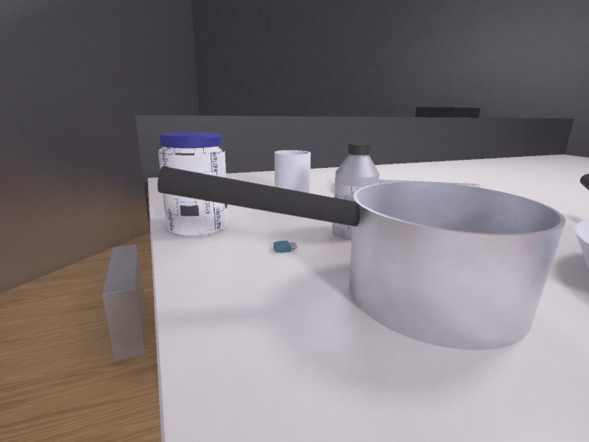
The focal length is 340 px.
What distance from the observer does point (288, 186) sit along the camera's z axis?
0.61 metres

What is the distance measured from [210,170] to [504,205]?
1.123 feet

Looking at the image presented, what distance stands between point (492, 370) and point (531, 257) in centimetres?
8.4

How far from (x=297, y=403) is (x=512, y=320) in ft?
0.56

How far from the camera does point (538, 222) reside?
0.30 metres

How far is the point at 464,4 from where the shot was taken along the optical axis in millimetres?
2303

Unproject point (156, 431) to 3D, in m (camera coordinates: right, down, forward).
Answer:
(-0.490, 0.746, 1.194)

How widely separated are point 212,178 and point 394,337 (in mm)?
196

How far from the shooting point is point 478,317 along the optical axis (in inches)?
9.72

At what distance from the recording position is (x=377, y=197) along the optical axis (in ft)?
1.22

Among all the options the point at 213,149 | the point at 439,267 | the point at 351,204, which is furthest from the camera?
the point at 213,149

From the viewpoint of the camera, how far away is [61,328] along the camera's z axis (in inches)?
67.85

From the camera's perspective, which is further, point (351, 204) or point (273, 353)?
point (351, 204)

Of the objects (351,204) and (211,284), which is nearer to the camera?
(351,204)

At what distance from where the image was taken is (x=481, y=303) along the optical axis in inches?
9.56

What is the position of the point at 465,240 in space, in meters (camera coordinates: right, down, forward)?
(0.116, 0.013, 0.229)

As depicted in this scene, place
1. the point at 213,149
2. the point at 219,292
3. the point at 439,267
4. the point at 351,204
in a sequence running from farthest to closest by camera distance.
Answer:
the point at 213,149, the point at 219,292, the point at 351,204, the point at 439,267

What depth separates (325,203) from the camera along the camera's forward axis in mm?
286

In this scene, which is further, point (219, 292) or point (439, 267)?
point (219, 292)

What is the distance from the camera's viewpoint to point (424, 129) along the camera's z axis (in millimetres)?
1121

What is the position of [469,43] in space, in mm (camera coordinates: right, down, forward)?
(1225, -1241, 2356)

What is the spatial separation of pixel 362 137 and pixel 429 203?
0.69 m

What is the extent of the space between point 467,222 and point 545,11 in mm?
2635
